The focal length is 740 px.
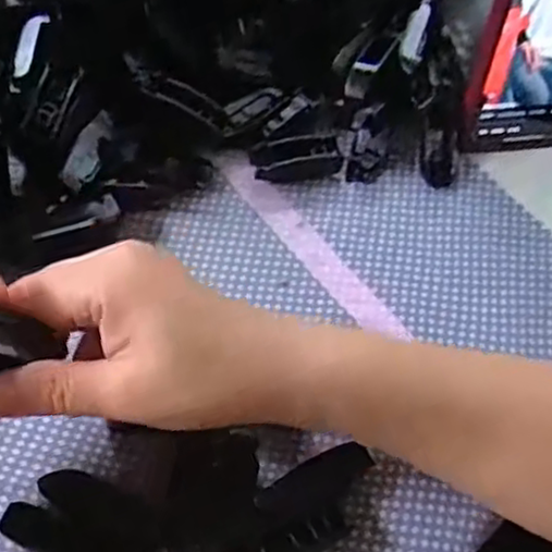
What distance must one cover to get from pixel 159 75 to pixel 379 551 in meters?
0.265

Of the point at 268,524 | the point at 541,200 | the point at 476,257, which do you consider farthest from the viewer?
the point at 541,200

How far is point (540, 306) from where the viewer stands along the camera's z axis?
1.288 ft

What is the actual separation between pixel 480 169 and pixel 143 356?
0.262m

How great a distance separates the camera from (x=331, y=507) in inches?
12.09

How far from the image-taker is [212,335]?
251 mm

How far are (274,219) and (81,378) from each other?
7.11 inches

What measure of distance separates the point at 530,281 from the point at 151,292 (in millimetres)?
229

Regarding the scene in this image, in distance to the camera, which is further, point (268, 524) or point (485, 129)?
point (485, 129)

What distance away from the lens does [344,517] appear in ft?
1.028

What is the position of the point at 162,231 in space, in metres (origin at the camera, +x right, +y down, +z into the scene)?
(-0.059, -0.022, 0.384)

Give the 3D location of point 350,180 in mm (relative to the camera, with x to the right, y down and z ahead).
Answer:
(39, -51, 425)

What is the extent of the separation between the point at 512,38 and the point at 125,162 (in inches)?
7.96

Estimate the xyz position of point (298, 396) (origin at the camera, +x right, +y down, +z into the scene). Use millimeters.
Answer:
(8, 43, 261)

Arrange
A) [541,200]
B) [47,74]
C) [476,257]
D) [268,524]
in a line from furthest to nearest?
1. [541,200]
2. [476,257]
3. [47,74]
4. [268,524]

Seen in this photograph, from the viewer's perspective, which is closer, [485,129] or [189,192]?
[189,192]

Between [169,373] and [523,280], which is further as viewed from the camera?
[523,280]

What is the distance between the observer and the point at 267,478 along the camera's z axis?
1.057ft

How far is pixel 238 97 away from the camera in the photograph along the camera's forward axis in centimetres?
42.3

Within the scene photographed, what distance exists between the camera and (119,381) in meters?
0.244

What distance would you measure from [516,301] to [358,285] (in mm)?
81

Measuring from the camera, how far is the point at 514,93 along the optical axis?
427 millimetres

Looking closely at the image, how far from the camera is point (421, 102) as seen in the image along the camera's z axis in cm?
42.3
